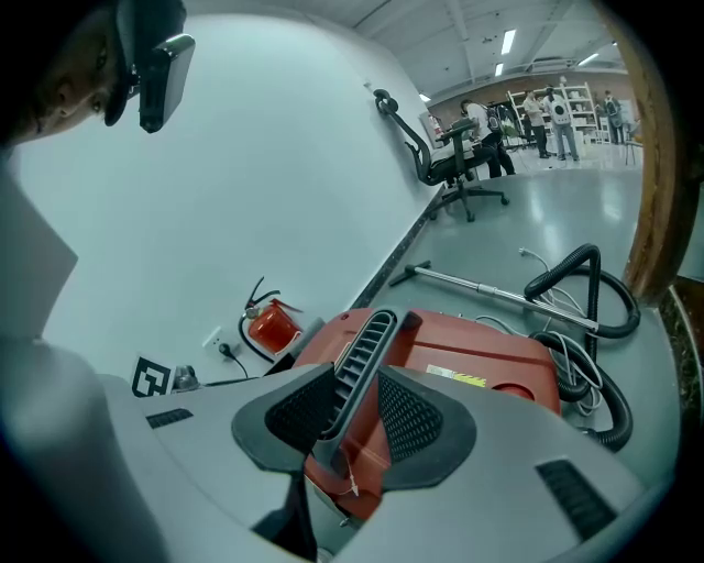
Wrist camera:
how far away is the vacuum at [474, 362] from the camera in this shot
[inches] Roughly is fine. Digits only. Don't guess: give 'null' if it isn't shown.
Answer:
4
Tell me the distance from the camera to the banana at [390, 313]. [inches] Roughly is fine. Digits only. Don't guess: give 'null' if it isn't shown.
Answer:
null
